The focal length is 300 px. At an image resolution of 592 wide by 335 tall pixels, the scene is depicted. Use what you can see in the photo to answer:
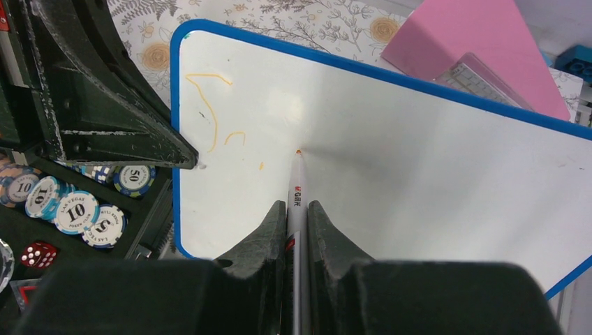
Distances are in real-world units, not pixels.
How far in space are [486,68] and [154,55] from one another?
379 mm

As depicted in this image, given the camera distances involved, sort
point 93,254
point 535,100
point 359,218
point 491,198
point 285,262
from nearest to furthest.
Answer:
point 285,262 → point 491,198 → point 359,218 → point 93,254 → point 535,100

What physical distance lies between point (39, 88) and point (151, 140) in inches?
2.47

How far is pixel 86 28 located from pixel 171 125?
71mm

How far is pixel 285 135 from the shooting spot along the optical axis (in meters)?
0.195

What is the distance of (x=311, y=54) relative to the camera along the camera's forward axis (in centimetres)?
16.5

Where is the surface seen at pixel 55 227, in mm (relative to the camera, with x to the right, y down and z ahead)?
(-226, 52, 277)

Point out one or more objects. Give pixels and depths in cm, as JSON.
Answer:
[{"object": "marker", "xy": [296, 183], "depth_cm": 15.8}]

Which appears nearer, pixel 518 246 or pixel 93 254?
pixel 518 246

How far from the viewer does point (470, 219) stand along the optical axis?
0.668ft

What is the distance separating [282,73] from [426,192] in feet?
0.394

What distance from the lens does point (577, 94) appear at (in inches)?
14.48

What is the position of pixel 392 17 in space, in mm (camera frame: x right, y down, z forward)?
(123, -203, 394)

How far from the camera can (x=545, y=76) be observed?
30.5cm

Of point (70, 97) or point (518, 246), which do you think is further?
point (518, 246)

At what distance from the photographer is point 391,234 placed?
22.6cm

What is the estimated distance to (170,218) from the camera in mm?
315

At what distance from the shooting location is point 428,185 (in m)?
0.196
